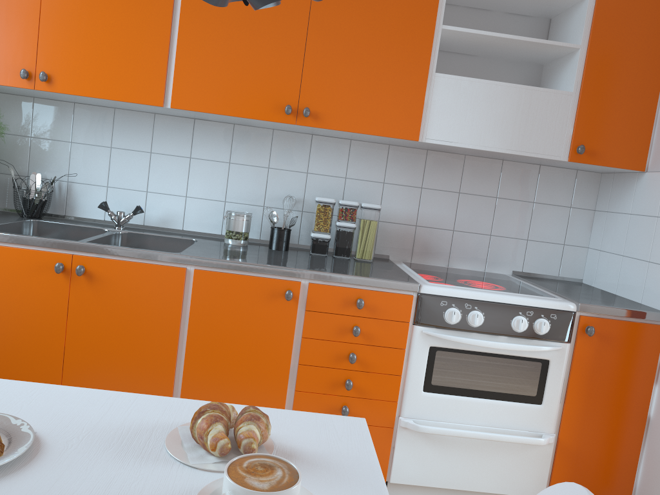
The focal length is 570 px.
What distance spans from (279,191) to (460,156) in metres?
0.89

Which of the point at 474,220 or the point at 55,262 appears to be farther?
the point at 474,220

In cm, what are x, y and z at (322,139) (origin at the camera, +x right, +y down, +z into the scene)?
(5, -49, 273)

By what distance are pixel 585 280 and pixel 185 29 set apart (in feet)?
7.21

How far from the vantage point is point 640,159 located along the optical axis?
244 centimetres

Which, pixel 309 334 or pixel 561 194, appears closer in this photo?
pixel 309 334

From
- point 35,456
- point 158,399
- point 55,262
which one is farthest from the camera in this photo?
point 55,262

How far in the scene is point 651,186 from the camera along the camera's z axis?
7.88 feet

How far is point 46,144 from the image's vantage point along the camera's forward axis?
2683mm

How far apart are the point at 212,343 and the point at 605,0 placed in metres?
2.11

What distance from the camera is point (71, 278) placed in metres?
2.09

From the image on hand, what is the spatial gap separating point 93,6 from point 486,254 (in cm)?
208

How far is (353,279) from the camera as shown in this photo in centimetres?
213

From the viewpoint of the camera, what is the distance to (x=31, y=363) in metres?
2.12

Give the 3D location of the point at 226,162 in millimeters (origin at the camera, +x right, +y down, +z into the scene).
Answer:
(-412, -374, 2727)

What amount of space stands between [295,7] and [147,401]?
181 centimetres

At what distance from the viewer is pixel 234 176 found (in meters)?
2.73

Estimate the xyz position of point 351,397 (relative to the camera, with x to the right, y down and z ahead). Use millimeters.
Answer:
(148, 596, 2179)

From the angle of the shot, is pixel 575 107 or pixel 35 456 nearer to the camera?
pixel 35 456

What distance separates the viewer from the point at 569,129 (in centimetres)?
242

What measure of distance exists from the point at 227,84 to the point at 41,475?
6.09 feet

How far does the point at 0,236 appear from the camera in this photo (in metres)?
2.06

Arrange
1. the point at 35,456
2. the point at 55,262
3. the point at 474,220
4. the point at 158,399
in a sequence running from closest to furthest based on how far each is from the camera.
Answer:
the point at 35,456
the point at 158,399
the point at 55,262
the point at 474,220
